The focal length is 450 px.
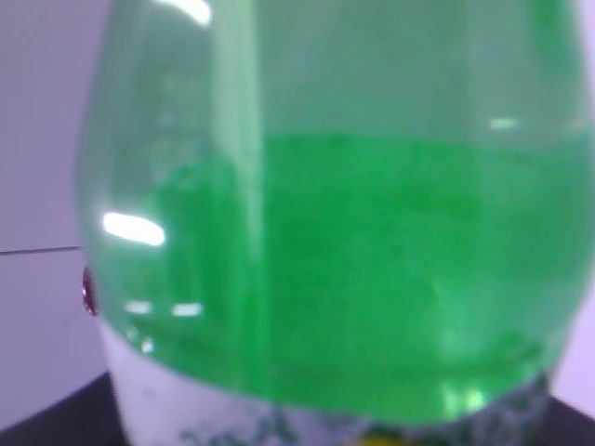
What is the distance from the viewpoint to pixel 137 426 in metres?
0.065

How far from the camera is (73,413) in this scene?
0.222ft
